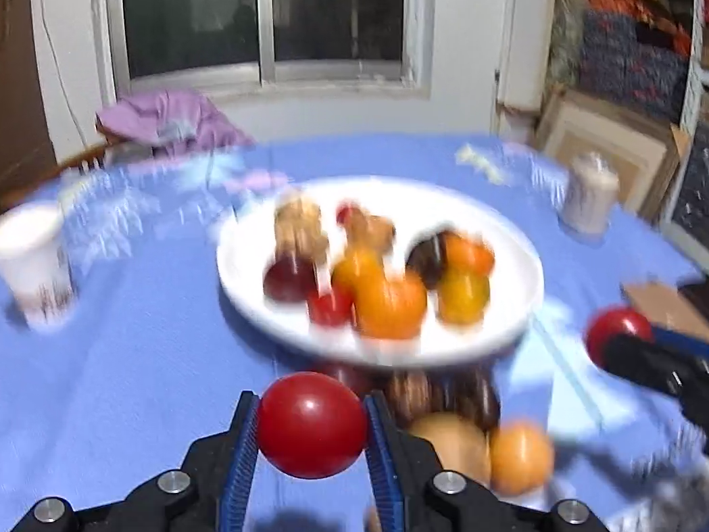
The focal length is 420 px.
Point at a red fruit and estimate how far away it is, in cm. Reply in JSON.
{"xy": [311, 425], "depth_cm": 10.3}
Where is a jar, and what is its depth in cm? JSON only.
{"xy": [591, 193], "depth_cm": 37.5}
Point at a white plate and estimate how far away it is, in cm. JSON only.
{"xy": [514, 297], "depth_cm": 29.2}
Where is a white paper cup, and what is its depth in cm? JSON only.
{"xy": [29, 261], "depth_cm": 25.9}
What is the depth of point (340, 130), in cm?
141.1
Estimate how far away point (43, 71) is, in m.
1.046
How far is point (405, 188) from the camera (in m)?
0.413
